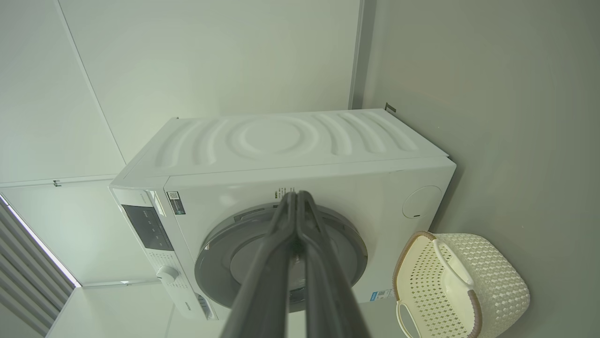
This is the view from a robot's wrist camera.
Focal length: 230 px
Am I right that the point at (x=257, y=56) is closer to the camera than the point at (x=411, y=192), or not?
no

How far is the point at (x=67, y=57) away from the point at (x=257, y=56)? Round it. Answer in a sentence.
It comes to 73 cm.

Need depth of the point at (x=118, y=191) from the camera. Round it. Answer in a sentence.
The point at (x=118, y=191) sits about 48 cm away.

What's the front-to-back distance from the point at (x=161, y=205) to the point at (x=63, y=169), relative to the camera? Round it. Tell me briefly.
Roughly 55 cm farther from the camera.

How far is the point at (x=63, y=169) away from the point at (x=411, y=192)? Round it. Tell me briefly.
Around 148 cm, point to point.

Estimate the distance between the camera and the point at (x=67, y=57). Round it. Tell me briefly.
Looks like 85 cm.

